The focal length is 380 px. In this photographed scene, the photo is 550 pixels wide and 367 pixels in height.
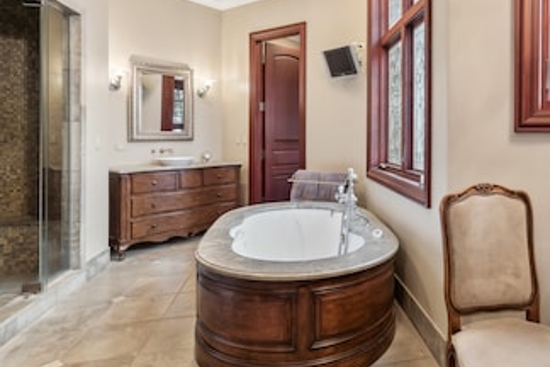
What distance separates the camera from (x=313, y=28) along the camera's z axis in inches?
167

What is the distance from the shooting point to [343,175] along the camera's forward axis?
3.90 meters

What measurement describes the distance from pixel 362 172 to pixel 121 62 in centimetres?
290

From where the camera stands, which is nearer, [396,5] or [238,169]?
[396,5]

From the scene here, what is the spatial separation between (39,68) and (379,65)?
8.91ft

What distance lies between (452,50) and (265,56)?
348 centimetres

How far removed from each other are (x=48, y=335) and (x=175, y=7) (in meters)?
3.66

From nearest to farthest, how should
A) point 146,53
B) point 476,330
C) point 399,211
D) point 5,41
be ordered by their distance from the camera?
point 476,330
point 399,211
point 5,41
point 146,53

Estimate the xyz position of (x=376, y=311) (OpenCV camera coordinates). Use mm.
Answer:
(602, 715, 2169)

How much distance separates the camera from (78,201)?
3.63m

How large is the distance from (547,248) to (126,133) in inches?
169

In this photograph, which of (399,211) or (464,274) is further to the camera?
(399,211)

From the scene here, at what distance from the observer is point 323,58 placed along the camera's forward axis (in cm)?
415

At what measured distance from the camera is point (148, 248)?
4.58 meters

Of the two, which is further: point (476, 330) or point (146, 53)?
point (146, 53)

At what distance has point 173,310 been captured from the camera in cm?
310

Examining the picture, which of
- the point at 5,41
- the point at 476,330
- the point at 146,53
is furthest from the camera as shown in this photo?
the point at 146,53

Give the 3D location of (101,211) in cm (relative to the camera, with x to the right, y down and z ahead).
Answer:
(-147, 21, 400)

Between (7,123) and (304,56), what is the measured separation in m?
2.72

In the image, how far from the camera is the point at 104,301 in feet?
11.0

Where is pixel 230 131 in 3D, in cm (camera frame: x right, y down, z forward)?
(-51, -73, 537)

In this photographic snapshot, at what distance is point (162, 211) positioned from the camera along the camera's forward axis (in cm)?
447

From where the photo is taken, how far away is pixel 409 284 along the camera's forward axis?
8.38 feet
